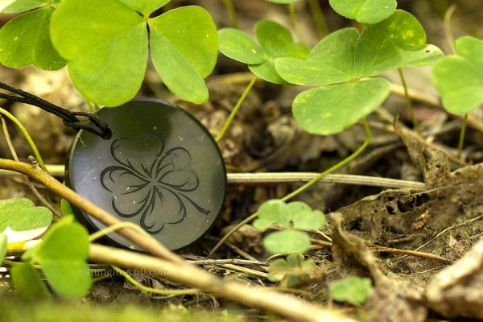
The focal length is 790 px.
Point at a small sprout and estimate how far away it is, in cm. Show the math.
Pixel: (288, 237)
Endpoints: (287, 204), (291, 286)
Apparent size = √((291 − 287)² + (286 − 204)²) = 82 px
Real size ≈ 1.4 cm
Depth = focal length × real size / apparent size = 790 × 1.4 / 82 = 13.5 cm
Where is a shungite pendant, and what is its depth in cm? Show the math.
Pixel: (150, 172)
Endpoints: (76, 138), (222, 203)
Apparent size = √((222 − 76)² + (203 − 138)²) = 160 px
Real size ≈ 3.2 cm
Depth = focal length × real size / apparent size = 790 × 3.2 / 160 = 15.8 cm
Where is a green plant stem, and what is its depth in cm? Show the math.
Pixel: (304, 185)
Endpoints: (209, 253), (370, 137)
Apparent size = √((370 − 209)² + (253 − 137)²) = 198 px
Real size ≈ 4.0 cm
Depth = focal length × real size / apparent size = 790 × 4.0 / 198 = 16.0 cm
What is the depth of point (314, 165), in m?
0.194
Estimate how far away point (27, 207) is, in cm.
14.8
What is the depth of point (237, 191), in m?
0.182
